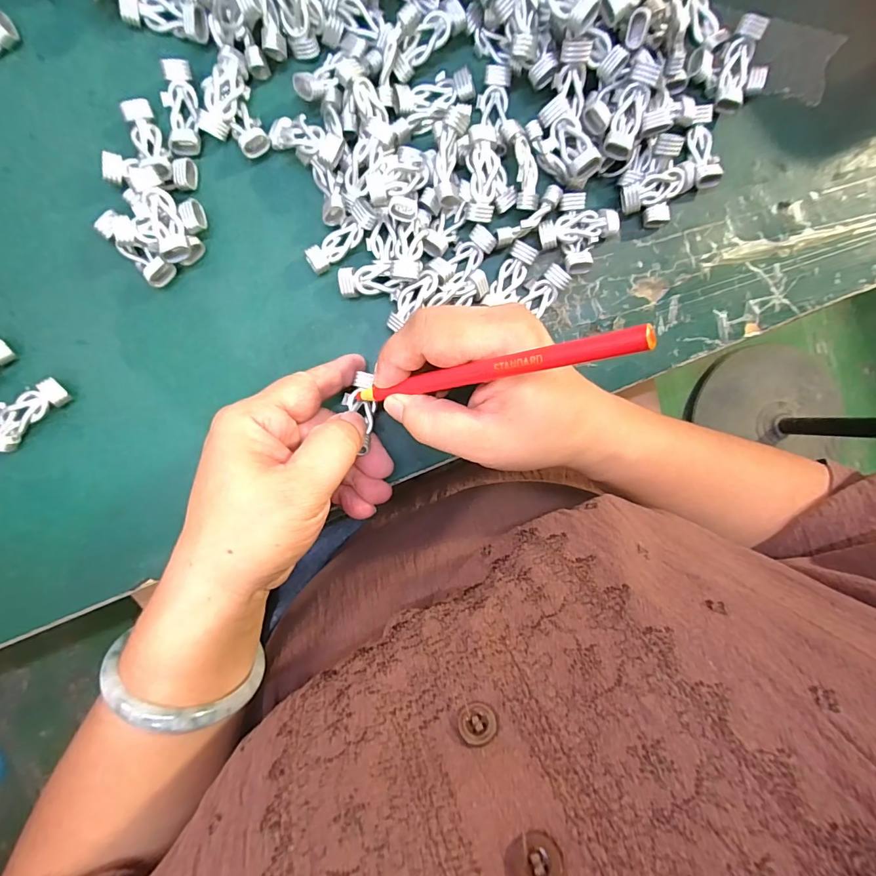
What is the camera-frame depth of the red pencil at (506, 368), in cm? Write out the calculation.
Opposite edges: (357, 396), (655, 336)
Physical size parallel to the image plane ≈ 12.6 cm
Size in pixels = √((655 - 357)² + (396 - 336)²) = 304 px
Focal length ≈ 440 px
Distance from the camera = focal length · physical size / size in pixels = 440 · 12.6 / 304 = 18.2 cm
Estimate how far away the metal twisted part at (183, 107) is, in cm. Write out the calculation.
Opposite edges: (175, 58), (186, 157)
Physical size parallel to the image plane ≈ 5.3 cm
Size in pixels = √((186 - 175)² + (157 - 58)²) = 100 px
Distance from the camera = focal length · physical size / size in pixels = 440 · 5.3 / 100 = 23.3 cm
